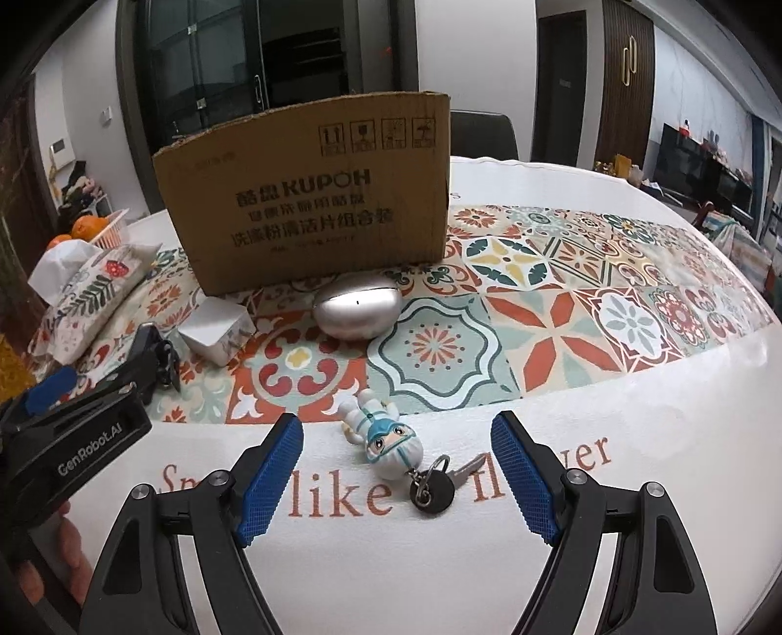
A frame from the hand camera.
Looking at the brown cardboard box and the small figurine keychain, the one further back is the brown cardboard box.
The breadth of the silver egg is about 6 centimetres.
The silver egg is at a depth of 19 centimetres.
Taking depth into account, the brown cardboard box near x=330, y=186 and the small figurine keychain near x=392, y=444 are 18 centimetres apart.
